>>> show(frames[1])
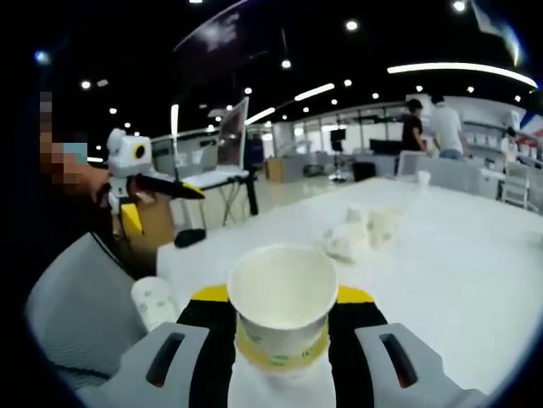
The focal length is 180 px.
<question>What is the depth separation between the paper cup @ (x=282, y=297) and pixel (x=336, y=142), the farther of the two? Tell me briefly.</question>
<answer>About 4.409 m.</answer>
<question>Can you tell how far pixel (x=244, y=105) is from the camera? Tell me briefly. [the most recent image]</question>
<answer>Around 0.507 m.</answer>
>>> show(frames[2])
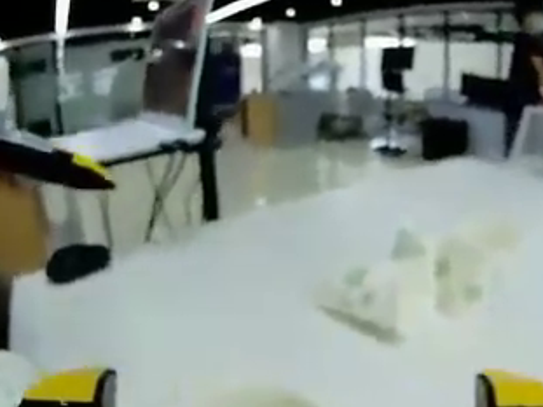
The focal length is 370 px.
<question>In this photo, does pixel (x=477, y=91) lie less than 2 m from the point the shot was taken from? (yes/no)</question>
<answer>no</answer>
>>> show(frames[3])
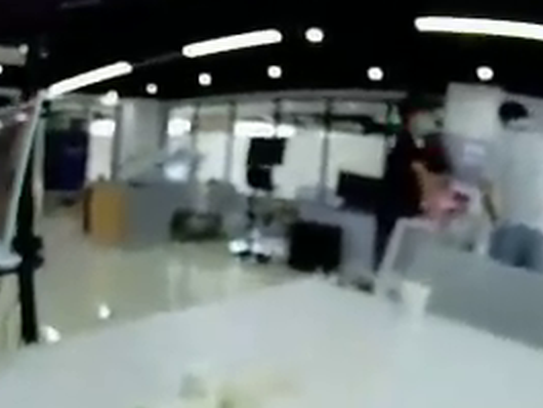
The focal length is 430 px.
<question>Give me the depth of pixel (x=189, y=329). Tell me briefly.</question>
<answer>I'd estimate 0.787 m.</answer>
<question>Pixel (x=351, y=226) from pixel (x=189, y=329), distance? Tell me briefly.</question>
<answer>That's roughly 3.866 m.</answer>
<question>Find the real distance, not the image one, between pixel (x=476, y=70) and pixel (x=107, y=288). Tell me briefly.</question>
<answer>The distance is about 4.606 m.</answer>
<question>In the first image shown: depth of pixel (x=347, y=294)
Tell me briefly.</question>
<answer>Pixel (x=347, y=294) sits about 0.087 m away.</answer>
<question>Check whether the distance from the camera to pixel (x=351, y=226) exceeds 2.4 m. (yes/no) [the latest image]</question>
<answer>yes</answer>
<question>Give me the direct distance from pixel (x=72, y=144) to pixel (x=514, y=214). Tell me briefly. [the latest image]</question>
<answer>About 5.040 m.</answer>
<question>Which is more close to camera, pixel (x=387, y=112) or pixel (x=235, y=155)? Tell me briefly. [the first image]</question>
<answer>Pixel (x=235, y=155) is in front.</answer>
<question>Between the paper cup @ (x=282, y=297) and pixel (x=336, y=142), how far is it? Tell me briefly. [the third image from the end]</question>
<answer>Best guess: 4.992 m.</answer>
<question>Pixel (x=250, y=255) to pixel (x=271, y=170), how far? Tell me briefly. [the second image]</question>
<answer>roughly 3.780 m</answer>
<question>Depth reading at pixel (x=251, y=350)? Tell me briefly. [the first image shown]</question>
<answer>It's about 0.092 m away.</answer>
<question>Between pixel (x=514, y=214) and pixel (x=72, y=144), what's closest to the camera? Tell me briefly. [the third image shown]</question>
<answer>Closer: pixel (x=514, y=214)</answer>
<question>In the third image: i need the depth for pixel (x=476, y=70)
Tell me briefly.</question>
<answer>It's roughly 4.563 m from the lens.</answer>
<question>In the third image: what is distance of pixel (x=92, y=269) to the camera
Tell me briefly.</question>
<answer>It's about 4.108 m away.</answer>
